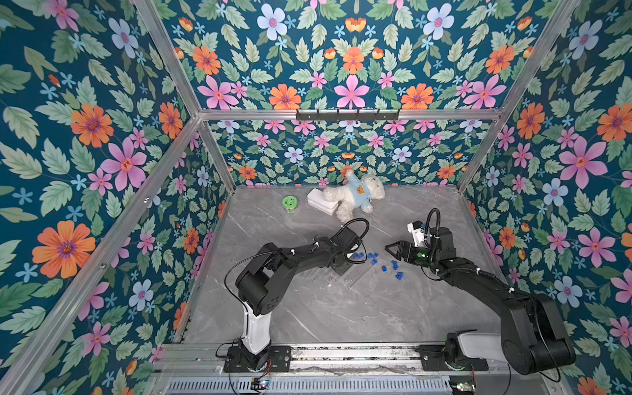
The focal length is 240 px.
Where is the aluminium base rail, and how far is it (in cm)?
(169, 357), 77.1 cm
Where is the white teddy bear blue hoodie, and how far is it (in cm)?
(357, 192), 109.3 cm
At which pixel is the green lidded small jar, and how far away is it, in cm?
(290, 203), 109.6 cm
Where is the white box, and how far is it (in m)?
(316, 197), 1.122 m
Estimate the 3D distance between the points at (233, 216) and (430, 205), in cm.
92.9
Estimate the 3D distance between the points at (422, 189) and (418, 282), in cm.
51.2
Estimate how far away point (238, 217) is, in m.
1.115
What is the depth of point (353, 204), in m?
1.097
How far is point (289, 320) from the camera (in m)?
0.835
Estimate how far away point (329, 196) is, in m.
1.048
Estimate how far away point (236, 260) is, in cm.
97.8
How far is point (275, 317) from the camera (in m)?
0.837
